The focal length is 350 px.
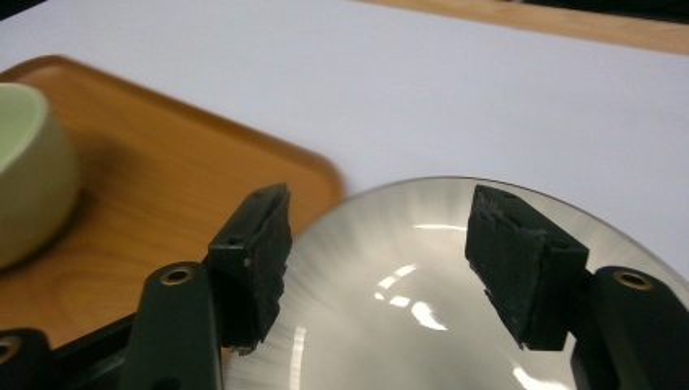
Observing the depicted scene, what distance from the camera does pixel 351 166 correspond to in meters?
0.24

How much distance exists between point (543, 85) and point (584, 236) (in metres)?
0.16

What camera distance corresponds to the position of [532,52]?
0.994 feet

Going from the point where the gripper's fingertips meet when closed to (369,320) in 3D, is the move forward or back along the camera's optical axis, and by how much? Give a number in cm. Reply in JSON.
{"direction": "forward", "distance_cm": 5.3}

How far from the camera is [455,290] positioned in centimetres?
17.1

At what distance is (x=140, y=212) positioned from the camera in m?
0.23

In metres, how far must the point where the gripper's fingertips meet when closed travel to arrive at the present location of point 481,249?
0.04

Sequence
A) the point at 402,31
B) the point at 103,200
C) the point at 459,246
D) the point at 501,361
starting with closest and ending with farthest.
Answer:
the point at 501,361 → the point at 459,246 → the point at 103,200 → the point at 402,31

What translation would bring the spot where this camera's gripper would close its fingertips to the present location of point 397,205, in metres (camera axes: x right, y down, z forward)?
(0.019, -0.001, 0.070)

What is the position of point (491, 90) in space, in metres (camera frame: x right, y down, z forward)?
(0.115, -0.082, 0.275)

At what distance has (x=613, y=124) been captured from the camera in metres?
0.24

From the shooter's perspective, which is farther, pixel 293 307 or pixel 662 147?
pixel 662 147

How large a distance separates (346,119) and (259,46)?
0.16 meters

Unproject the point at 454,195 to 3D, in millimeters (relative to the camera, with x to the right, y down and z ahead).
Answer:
(56, 1, 180)

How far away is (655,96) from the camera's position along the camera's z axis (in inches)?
9.94

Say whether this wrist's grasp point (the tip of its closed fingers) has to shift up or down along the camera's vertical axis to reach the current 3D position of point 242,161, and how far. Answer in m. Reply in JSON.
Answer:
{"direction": "up", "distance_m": 0.029}

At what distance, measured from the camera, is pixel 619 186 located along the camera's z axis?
207mm

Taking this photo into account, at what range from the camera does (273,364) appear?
0.476 ft

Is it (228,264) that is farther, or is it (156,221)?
(156,221)

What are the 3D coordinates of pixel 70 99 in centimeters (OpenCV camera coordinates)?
(-25.1, -8.7, 32.2)

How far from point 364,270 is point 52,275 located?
18.1cm

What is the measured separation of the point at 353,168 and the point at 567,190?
13.1 cm

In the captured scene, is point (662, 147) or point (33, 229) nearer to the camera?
point (33, 229)

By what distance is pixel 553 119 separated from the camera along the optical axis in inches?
9.77

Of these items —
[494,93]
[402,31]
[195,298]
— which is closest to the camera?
[195,298]

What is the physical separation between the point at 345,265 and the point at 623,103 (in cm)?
23.7

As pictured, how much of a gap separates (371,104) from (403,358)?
0.19 metres
